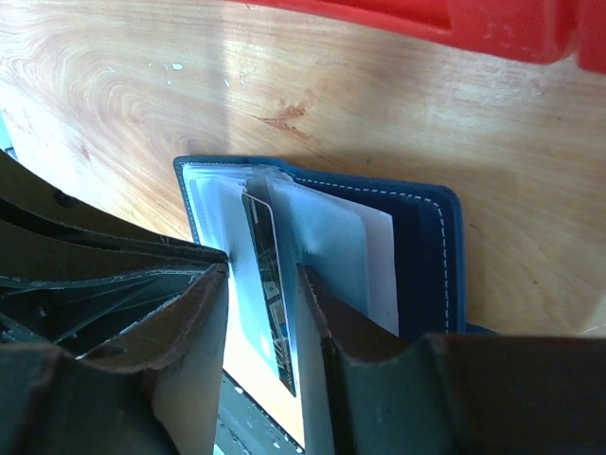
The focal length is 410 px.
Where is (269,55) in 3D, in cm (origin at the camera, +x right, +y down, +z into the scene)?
(-1.2, -6.1, 14.3)

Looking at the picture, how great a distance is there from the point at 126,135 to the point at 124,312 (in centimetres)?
13.2

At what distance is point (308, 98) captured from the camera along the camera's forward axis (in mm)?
139

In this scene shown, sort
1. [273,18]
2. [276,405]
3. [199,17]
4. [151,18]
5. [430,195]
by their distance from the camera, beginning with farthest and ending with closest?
[276,405], [151,18], [199,17], [273,18], [430,195]

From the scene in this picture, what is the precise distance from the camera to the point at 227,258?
193mm

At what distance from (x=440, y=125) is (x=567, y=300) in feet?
0.176

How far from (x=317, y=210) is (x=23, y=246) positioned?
92mm

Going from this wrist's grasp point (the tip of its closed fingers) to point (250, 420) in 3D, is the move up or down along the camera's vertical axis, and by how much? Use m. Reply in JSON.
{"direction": "down", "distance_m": 0.123}

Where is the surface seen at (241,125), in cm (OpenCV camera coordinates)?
(-2.6, -4.3, 17.0)

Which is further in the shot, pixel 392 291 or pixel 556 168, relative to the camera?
pixel 392 291

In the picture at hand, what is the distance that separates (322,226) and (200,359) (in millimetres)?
56

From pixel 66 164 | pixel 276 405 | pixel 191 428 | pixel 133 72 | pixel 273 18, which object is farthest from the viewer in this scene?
pixel 66 164

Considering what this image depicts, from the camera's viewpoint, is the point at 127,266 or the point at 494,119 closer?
the point at 494,119

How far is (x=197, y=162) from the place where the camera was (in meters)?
0.192

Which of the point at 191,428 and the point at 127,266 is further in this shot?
the point at 127,266

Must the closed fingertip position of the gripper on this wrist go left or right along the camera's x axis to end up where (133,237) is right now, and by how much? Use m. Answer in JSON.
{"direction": "left", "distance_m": 0.047}

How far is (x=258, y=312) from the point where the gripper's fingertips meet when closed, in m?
0.047

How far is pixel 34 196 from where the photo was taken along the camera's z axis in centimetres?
12.9

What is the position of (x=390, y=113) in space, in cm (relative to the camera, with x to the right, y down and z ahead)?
(2.5, -3.3, 12.0)

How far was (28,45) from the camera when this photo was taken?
334mm

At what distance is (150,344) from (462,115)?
3.59 inches

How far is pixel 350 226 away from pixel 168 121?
0.141 m

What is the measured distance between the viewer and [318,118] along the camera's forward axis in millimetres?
139

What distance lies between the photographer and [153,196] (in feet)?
0.870

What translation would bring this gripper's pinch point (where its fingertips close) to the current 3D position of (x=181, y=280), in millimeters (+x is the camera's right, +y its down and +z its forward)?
(-33, 7, 30)

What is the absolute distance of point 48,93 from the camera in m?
0.347

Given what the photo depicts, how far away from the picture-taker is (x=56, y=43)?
28.6 centimetres
